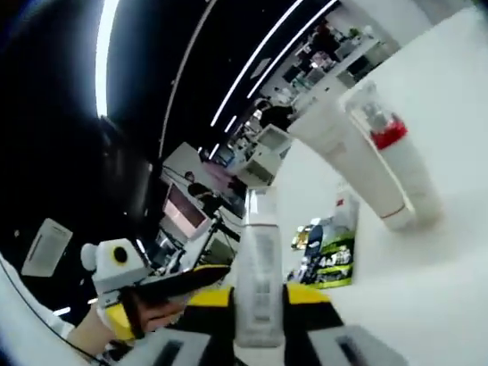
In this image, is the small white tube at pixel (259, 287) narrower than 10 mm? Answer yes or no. No
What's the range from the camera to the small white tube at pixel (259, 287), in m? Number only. 0.099
